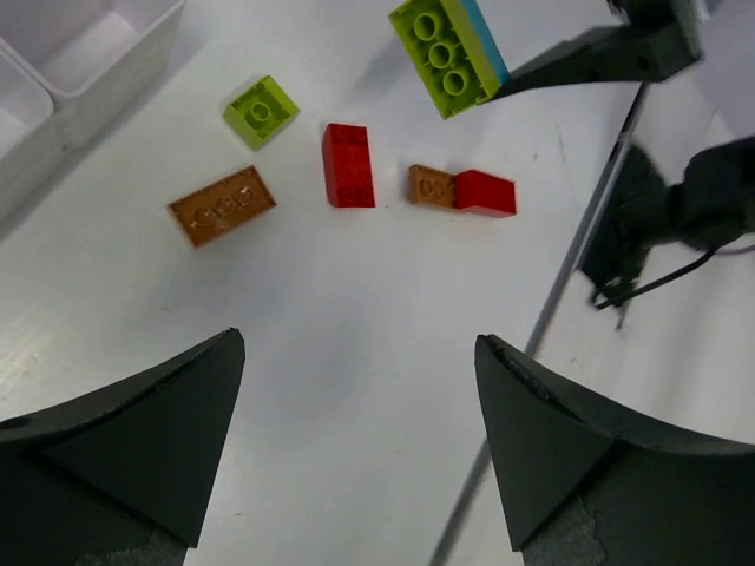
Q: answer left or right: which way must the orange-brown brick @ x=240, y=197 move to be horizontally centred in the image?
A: Right.
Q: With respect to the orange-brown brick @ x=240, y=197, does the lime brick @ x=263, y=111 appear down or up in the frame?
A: Up.
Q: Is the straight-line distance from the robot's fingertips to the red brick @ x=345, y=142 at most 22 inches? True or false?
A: True.
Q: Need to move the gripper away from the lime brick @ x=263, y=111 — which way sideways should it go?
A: Right.
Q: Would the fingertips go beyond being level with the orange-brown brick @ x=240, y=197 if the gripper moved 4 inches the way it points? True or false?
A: False.
